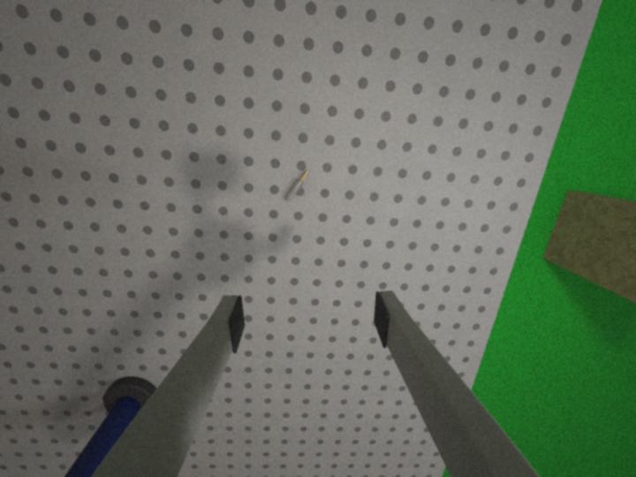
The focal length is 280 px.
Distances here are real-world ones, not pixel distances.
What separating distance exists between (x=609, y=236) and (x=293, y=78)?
1.460 m

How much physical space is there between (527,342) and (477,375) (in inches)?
13.67

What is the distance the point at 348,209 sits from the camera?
428 millimetres

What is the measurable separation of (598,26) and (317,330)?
5.343 ft

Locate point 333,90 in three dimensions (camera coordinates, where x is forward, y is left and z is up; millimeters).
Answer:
(373, -21, 197)

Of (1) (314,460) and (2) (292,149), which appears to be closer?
(2) (292,149)

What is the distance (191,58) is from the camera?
0.353 metres

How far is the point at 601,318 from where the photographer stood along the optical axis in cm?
160.1

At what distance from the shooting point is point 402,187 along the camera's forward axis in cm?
42.1

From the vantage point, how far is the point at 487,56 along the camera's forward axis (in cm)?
37.0

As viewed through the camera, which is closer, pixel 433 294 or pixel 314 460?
pixel 433 294

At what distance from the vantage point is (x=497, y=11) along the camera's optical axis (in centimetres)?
35.4

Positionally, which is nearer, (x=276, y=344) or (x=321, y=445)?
(x=276, y=344)

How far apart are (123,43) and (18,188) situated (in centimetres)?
25.2

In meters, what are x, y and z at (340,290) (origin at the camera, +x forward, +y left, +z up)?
(0.473, -0.038, -0.087)

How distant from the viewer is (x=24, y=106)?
36.0 cm

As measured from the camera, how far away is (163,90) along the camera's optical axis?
36.3cm
